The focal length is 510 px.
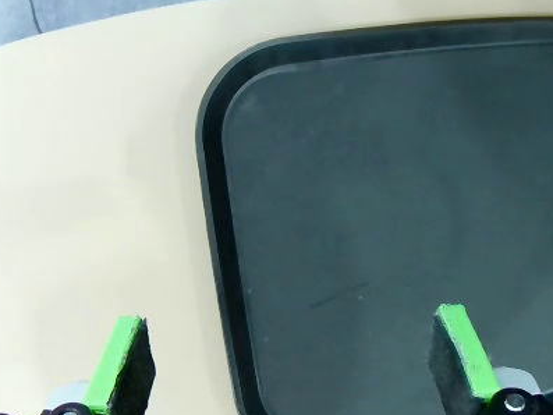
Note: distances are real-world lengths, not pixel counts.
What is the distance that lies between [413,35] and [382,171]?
8.9cm

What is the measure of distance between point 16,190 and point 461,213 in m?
0.284

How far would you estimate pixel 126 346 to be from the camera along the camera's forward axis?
115 millimetres

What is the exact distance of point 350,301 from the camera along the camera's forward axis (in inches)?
11.56

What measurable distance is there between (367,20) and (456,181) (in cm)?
11.8

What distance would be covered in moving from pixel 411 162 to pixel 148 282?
0.575 feet

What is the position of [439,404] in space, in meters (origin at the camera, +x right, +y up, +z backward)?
(0.102, -0.125, -0.291)

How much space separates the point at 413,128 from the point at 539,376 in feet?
0.611

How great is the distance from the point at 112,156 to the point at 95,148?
1.3cm

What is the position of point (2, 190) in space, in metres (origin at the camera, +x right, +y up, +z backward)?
(-0.181, 0.010, -0.299)

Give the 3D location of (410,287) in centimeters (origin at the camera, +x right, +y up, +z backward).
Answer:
(8.0, -4.9, -29.4)

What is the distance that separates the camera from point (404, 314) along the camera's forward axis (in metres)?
0.294

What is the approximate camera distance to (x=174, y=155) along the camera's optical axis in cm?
30.1

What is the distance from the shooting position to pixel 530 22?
0.959 ft

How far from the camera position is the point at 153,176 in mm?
300

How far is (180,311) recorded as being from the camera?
29.6 cm

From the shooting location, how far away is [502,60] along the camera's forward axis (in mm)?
302

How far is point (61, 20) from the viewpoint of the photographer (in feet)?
3.852
